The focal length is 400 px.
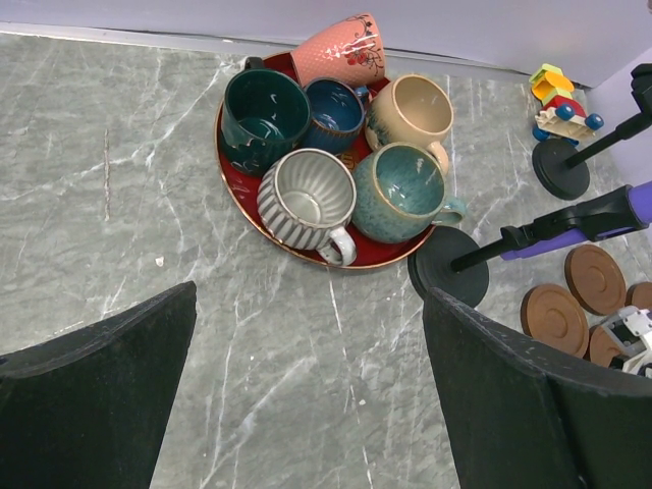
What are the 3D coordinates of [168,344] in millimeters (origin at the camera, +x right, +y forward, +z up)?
(-49, 124, -31)

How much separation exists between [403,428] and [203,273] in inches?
10.72

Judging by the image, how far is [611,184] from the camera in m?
0.70

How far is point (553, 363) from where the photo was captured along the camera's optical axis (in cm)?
7.8

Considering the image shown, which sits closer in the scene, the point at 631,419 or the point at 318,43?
the point at 631,419

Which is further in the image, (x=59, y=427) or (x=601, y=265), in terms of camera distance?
(x=601, y=265)

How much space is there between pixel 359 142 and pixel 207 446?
39.2 cm

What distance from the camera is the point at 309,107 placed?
16.43 inches

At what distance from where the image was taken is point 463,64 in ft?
2.19

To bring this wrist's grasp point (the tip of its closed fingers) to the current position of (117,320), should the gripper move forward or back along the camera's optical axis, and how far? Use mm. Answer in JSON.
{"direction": "back", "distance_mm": 44}

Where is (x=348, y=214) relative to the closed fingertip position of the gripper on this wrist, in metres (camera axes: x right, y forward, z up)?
(0.030, 0.249, 0.050)

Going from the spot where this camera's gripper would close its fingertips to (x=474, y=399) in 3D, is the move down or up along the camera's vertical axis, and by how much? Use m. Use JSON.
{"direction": "down", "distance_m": 0.020}

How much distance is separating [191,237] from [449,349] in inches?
13.98

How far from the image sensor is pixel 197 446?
14.25 inches

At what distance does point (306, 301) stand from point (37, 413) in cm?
37.5

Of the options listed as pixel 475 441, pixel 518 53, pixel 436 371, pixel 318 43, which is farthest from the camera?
pixel 518 53

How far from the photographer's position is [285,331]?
0.42 meters

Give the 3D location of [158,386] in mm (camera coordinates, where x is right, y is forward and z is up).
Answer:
(-49, 117, -41)

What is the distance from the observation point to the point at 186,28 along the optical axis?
50.5cm

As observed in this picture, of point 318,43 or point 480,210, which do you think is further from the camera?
point 480,210

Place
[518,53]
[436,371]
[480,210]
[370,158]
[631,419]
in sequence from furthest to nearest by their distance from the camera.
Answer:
[518,53]
[480,210]
[370,158]
[436,371]
[631,419]

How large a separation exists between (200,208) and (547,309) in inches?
18.59

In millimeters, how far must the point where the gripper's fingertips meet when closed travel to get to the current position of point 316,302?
298

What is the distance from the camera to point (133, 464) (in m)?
0.10

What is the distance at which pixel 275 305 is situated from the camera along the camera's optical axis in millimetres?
428

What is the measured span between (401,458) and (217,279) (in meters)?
0.27

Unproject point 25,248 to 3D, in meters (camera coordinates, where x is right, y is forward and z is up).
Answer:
(-0.278, 0.367, -0.001)
